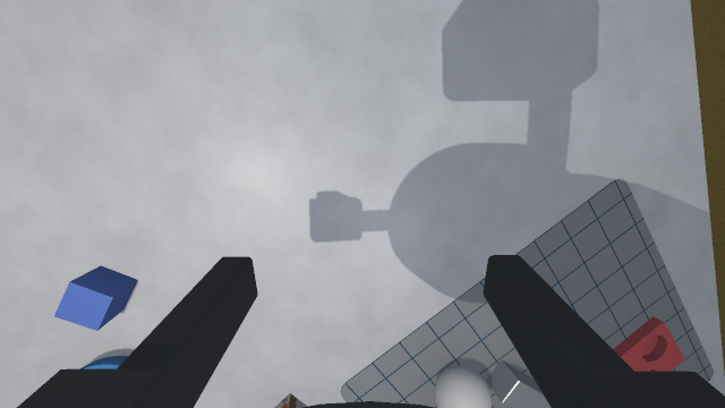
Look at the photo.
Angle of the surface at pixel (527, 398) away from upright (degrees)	90
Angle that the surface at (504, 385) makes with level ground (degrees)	90
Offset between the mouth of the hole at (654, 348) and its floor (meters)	0.01
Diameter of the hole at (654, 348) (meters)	0.03
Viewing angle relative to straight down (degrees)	13
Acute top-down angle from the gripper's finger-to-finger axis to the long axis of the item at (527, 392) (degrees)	36
